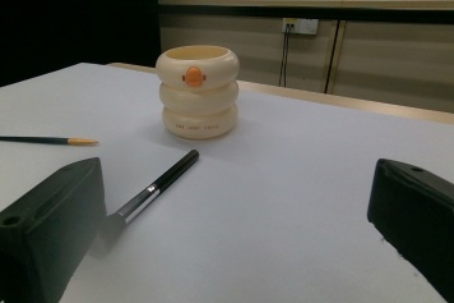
Tell me how wide the cream ribbed cup at (197, 69) is. [centimetres] 9.6 centimetres.
What's the distance to the cream ribbed cup at (197, 69) from the camera position? [centimetres] 30.1 centimetres.
